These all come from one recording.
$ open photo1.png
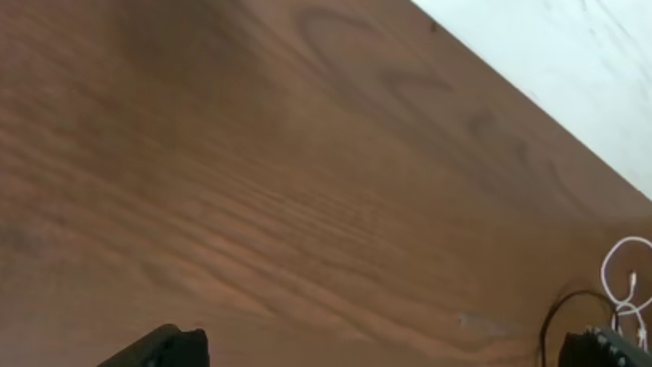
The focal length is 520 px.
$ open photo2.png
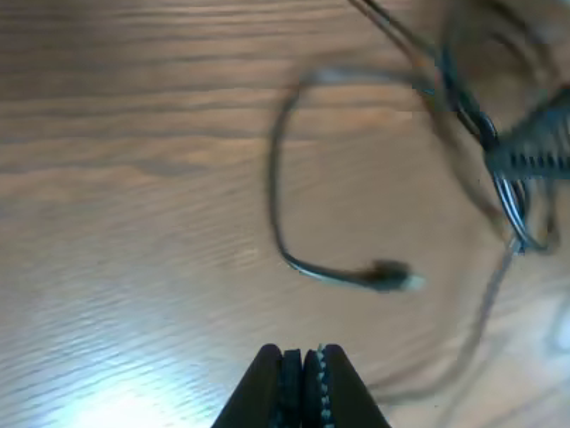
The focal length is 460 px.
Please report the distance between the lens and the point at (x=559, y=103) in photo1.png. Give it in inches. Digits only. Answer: 26.0
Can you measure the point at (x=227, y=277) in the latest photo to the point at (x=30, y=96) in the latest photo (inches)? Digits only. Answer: 5.4
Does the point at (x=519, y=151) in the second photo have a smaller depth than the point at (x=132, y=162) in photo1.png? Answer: Yes.
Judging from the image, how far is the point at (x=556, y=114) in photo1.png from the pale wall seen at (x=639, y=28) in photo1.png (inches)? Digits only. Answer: 7.5
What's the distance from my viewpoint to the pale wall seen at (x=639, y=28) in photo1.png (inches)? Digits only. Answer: 20.0
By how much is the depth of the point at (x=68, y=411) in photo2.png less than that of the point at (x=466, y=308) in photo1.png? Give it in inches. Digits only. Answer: 11.8
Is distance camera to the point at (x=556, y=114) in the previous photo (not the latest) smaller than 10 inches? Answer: No.
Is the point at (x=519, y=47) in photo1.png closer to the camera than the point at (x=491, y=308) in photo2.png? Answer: No.
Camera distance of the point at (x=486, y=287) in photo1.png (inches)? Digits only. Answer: 21.7
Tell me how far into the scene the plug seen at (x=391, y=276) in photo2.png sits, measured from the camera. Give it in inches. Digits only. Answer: 12.3
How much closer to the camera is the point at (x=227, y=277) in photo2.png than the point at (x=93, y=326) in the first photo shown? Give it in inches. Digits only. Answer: 2.6
